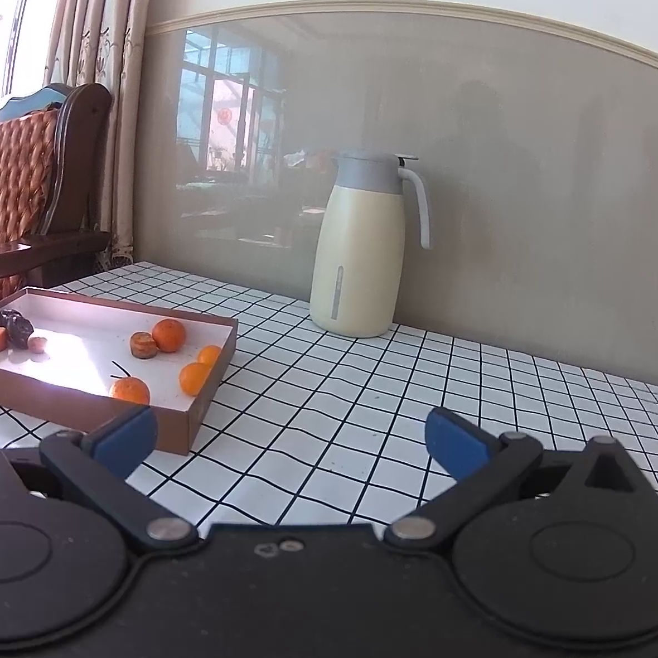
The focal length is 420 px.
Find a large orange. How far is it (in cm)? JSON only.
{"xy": [168, 332], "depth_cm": 48.7}
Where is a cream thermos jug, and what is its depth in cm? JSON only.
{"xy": [359, 251], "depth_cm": 56.9}
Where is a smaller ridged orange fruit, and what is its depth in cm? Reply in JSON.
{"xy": [130, 390], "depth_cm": 35.8}
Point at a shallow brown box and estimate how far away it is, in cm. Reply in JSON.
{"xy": [59, 390], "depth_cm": 32.0}
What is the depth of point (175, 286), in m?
0.742
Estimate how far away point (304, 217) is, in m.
0.737
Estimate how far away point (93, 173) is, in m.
0.828
